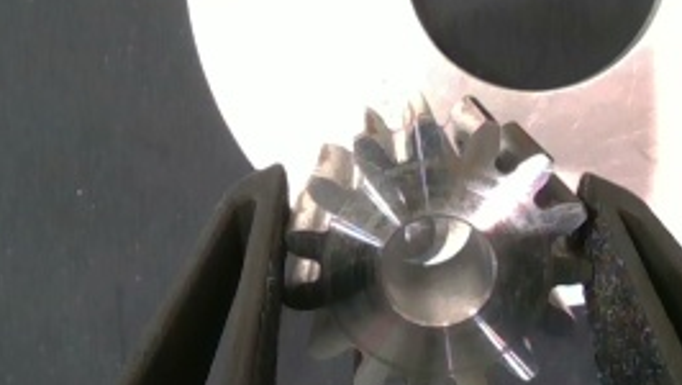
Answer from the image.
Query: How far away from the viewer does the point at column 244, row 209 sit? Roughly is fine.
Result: roughly 11cm
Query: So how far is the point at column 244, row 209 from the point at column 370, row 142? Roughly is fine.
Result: roughly 2cm
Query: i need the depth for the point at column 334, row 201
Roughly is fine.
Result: roughly 11cm
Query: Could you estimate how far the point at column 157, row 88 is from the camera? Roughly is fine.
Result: roughly 18cm
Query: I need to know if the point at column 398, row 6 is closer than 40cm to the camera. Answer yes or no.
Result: yes
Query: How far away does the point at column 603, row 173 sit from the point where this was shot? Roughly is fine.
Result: roughly 16cm
